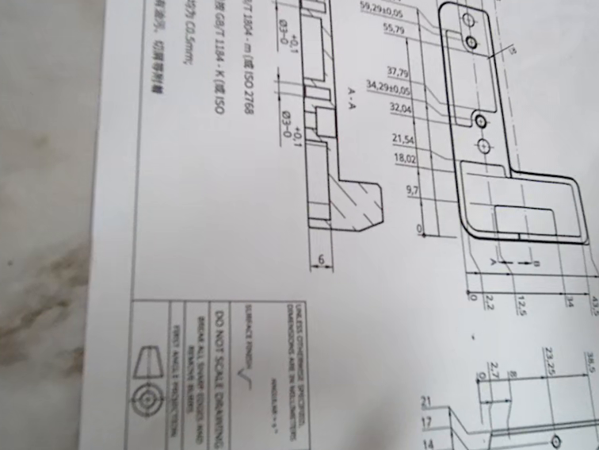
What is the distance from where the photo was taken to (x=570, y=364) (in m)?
0.15

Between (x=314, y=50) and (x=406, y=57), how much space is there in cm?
3.0

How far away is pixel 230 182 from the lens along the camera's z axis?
124 millimetres

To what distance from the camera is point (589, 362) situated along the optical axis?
151 mm

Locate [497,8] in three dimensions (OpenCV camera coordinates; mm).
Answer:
(65, -66, 172)

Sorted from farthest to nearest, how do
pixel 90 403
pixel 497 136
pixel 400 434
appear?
pixel 497 136, pixel 400 434, pixel 90 403

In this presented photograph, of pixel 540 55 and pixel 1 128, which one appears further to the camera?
pixel 540 55

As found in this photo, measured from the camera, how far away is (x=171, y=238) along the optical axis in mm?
116

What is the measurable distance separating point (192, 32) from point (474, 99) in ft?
0.28

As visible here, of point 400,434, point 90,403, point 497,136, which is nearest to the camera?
point 90,403

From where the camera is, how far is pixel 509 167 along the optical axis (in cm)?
15.7

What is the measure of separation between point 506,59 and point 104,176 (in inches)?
5.01

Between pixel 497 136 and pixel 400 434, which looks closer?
pixel 400 434

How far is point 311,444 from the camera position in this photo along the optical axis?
116 millimetres

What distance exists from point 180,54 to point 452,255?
8.4cm

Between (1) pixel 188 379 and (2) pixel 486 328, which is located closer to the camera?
(1) pixel 188 379

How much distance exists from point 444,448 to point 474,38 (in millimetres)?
113

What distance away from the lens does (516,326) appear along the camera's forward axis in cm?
14.5

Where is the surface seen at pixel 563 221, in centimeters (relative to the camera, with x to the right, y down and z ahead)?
(8.2, -0.1, 16.1)

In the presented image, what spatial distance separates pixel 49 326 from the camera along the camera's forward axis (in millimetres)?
104

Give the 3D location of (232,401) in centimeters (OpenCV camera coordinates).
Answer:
(-1.4, 3.5, 11.2)

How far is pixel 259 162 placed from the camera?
0.13 metres
